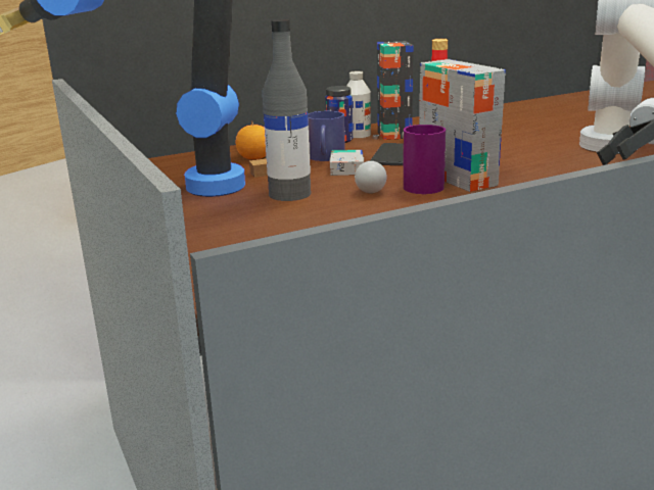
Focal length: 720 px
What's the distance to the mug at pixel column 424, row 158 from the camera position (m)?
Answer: 1.25 m
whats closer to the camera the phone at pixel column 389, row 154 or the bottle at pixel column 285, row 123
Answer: the bottle
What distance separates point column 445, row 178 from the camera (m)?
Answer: 1.34 m
